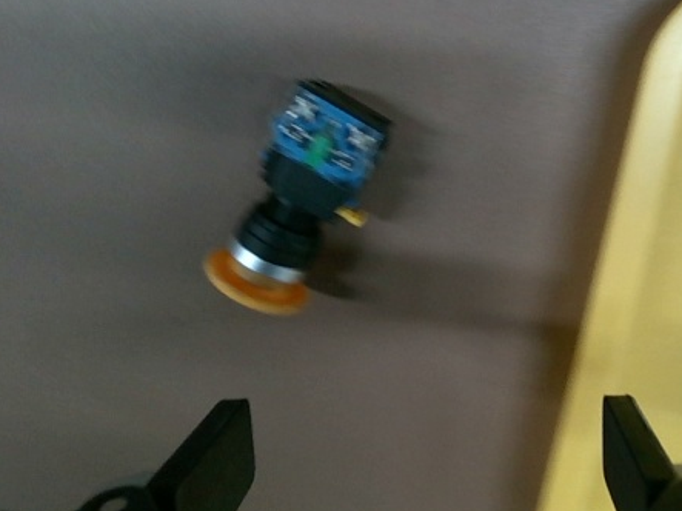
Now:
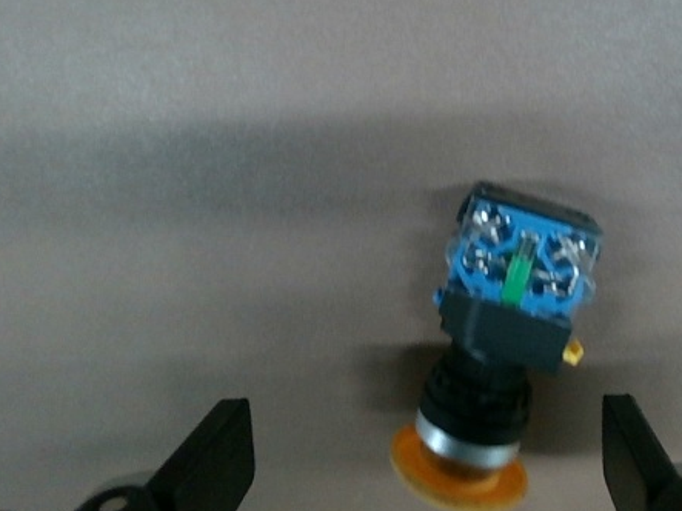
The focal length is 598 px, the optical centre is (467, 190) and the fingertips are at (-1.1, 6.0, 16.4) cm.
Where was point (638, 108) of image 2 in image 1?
[447, 55]
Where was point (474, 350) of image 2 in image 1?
[281, 197]
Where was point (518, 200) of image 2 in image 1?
[334, 97]
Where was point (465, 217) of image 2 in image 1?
[291, 99]
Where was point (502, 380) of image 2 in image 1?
[297, 223]
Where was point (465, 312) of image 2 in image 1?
[278, 166]
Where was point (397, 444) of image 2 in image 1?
[213, 255]
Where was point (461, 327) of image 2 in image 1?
[273, 176]
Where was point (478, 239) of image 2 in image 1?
[297, 116]
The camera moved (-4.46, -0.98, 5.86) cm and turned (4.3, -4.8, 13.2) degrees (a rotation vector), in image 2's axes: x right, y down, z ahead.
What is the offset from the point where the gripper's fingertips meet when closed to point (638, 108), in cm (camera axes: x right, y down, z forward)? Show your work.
Match in image 1: (447, 55)
Lens distortion: small
Corrected for the turn = (447, 55) rotated by (-4.3, 4.8, -13.2) degrees = (472, 104)
Disparity in x = 472 - 638 = -166 px
Pixels from centre = 472 - 467 = 5 px
Depth = (focal length * move right - pixels from centre * move ahead) / disparity = (598 * (-4.46) - 5 * 5.86) / (-166) = (-2667.08 - 29.3) / (-166) = -2696.38 / (-166) = 16.2 cm
Right of the camera = (x - centre x) * depth / focal length = (638 - 467) * 16.2 / 598 = 4.6 cm
Down from the camera = (y - centre y) * depth / focal length = (108 - 190) * 16.2 / 598 = -2.2 cm
From the fingertips = (right, down, depth) - fingertips = (4.6, -2.2, 16.2) - (-1.1, 6.0, 16.4) = (5.7, -8.2, -0.2) cm
Would closing now pinch that exact spot? no
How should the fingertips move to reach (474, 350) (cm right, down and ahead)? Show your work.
Match in image 1: (281, 197)
Lens distortion: small
Corrected for the turn = (281, 197) rotated by (-4.3, 4.8, -13.2) degrees = (345, 277)
Disparity in x = 345 - 474 = -129 px
Pixels from centre = 345 - 467 = -122 px
Depth = (focal length * move right - pixels from centre * move ahead) / disparity = (598 * (-4.46) - (-122) * 5.86) / (-129) = (-2667.08 - (-714.92)) / (-129) = -1952.16 / (-129) = 15.1 cm
Right of the camera = (x - centre x) * depth / focal length = (474 - 467) * 15.1 / 598 = 0.2 cm
Down from the camera = (y - centre y) * depth / focal length = (350 - 190) * 15.1 / 598 = 4.0 cm
From the fingertips = (right, down, depth) - fingertips = (0.2, 4.0, 15.1) - (-1.1, 6.0, 16.4) = (1.3, -2.0, -1.3) cm
Would closing now pinch that exact spot? no
